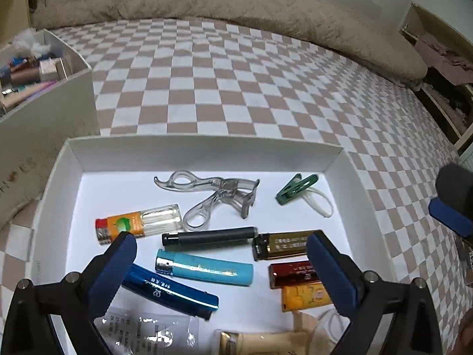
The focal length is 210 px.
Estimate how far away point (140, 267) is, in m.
0.147
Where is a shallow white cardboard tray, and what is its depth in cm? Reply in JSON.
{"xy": [205, 153], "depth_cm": 20.2}
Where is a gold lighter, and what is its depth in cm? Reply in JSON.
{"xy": [285, 245], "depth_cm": 17.5}
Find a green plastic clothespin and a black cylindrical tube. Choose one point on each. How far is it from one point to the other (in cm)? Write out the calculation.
Green plastic clothespin: at (295, 190), depth: about 20.9 cm
Black cylindrical tube: at (208, 235), depth: about 16.8 cm
Offset across the image: about 9.7 cm
Depth offset = 20.9 - 16.8 = 4.1 cm
Distance = sqrt(offset across the image^2 + depth offset^2) = sqrt(9.7^2 + 4.1^2) = 10.5 cm
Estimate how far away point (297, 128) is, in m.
0.298
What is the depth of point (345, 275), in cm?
6.5
